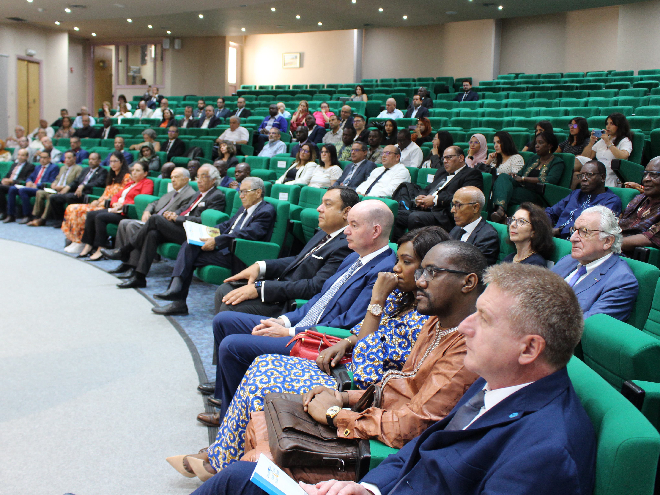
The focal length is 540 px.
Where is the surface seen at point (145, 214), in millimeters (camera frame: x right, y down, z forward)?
(-1802, -325, 5228)

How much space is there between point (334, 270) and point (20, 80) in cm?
1392

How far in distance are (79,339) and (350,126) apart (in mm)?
4489

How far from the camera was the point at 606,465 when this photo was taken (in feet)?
2.94

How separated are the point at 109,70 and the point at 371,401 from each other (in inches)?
747

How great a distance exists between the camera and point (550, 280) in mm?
1069

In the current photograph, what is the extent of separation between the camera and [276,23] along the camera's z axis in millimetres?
14607

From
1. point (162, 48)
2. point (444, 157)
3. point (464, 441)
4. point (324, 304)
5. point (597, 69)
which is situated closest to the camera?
point (464, 441)

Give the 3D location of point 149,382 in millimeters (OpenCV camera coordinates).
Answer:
(-923, 688, 2737)

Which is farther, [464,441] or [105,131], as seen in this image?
[105,131]

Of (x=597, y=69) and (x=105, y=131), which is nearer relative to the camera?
(x=105, y=131)

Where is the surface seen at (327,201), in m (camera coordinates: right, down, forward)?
(-0.01, -0.25, 2.96)

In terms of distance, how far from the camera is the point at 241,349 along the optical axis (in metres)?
2.13

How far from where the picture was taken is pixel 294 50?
17.5 m

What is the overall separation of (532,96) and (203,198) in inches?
278

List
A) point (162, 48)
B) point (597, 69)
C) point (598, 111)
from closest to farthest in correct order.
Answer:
point (598, 111) → point (597, 69) → point (162, 48)

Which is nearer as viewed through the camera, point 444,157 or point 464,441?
point 464,441

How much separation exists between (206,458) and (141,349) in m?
1.50

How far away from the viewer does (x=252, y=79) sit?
18155 mm

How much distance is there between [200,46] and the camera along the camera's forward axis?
17.1 metres

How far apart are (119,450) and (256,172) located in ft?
14.7

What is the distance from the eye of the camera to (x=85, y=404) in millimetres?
2459

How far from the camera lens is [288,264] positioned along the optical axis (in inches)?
128
